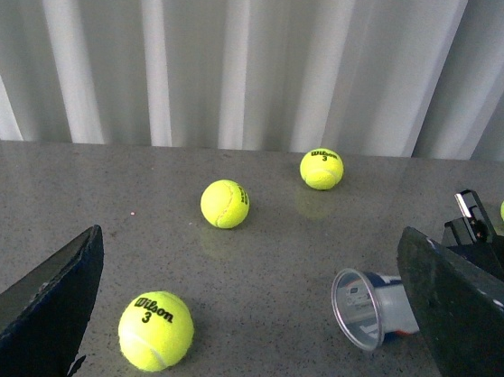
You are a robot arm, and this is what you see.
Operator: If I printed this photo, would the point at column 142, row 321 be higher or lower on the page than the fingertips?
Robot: The point at column 142, row 321 is lower in the photo.
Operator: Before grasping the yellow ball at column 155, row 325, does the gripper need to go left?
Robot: Yes.
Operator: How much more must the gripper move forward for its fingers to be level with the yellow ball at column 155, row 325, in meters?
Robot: About 0.123 meters along the axis.
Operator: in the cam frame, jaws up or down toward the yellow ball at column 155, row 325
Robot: Down, in the camera frame.
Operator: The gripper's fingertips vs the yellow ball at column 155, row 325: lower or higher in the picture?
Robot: The gripper's fingertips are higher in the picture.
